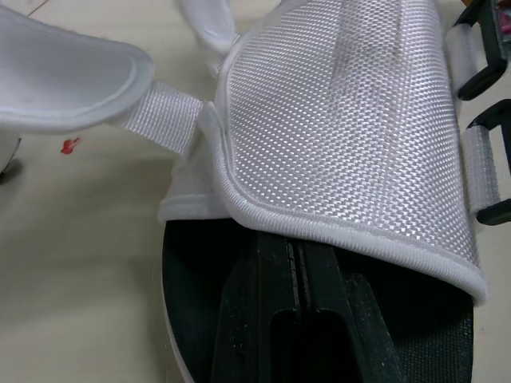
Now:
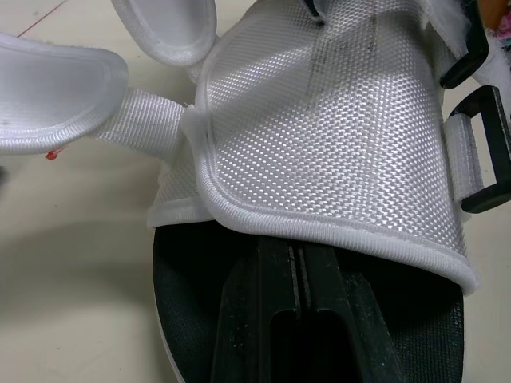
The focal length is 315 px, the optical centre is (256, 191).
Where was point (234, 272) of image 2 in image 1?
on the gripper
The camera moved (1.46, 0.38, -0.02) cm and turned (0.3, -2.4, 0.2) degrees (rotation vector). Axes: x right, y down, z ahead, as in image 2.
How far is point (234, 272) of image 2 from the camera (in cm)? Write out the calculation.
Same point in image 1: it moves with the camera, so can't triangulate
Depth ~ 7.2 cm
